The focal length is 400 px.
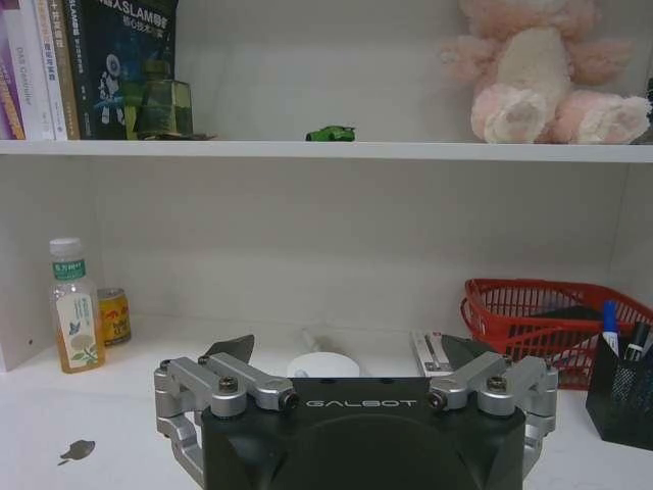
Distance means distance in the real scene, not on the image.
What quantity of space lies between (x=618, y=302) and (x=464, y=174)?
323 mm

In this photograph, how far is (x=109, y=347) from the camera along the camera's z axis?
2.262 feet

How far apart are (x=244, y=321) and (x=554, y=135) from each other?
2.022ft

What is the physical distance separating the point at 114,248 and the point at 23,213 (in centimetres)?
19.1

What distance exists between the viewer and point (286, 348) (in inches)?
27.42

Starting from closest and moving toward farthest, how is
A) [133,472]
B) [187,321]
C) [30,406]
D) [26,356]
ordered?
1. [133,472]
2. [30,406]
3. [26,356]
4. [187,321]

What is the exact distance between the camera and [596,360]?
51.9cm

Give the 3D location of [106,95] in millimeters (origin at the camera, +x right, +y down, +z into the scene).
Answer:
(-315, -222, 569)

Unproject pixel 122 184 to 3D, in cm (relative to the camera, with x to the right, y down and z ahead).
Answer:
(-39.3, -12.8, 76.8)

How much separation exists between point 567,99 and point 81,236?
32.73 inches

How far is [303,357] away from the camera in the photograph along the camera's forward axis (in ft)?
1.584

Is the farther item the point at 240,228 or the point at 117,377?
the point at 240,228

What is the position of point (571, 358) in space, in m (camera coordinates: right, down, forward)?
(0.348, 0.154, 0.567)

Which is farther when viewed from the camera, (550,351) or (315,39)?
(315,39)

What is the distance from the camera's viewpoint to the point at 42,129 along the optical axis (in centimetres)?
56.7

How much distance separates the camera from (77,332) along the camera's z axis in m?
0.598

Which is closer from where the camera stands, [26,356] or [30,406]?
[30,406]

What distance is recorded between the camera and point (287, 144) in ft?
1.557

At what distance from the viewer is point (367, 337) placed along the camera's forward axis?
74.0cm

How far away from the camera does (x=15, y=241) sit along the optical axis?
2.024 feet

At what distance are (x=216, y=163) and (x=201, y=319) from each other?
31.1 cm

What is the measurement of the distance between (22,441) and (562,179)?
841 mm

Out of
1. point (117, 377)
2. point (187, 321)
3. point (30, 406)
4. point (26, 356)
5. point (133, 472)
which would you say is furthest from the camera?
point (187, 321)
